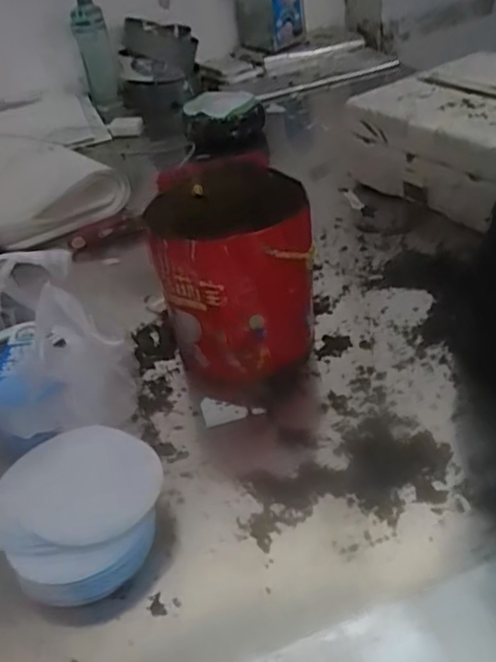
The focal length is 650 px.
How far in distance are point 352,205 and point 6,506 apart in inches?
25.38

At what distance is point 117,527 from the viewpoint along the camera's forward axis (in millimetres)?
555

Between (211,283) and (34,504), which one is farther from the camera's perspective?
(211,283)

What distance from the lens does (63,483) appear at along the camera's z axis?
1.922 feet

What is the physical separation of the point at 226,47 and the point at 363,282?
1084mm

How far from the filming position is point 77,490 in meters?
0.581

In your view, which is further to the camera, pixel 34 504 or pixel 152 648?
pixel 34 504

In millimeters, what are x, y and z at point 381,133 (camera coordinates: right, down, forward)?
(192, -284, 936)

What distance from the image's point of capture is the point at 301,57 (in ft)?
5.015

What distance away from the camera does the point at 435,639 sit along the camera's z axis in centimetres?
46.7

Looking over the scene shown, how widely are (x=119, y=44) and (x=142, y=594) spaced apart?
3.853ft

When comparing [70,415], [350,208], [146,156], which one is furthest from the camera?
[146,156]

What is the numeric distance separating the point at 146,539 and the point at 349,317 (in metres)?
0.365

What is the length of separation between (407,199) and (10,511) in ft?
2.280

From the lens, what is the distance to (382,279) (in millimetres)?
828

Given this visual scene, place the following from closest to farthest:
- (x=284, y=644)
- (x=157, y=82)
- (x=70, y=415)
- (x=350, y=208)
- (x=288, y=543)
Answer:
(x=284, y=644) < (x=288, y=543) < (x=70, y=415) < (x=350, y=208) < (x=157, y=82)

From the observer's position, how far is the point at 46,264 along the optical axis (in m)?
0.604

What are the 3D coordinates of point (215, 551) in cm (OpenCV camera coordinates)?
(-2.8, 19.1, 55.6)

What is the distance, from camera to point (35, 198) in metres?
1.276

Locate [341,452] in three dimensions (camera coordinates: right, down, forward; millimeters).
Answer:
(91, 118, 626)

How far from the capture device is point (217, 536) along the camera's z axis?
0.565 m

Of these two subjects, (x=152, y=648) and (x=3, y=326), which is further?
(x=3, y=326)

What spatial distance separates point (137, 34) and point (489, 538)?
46.47 inches
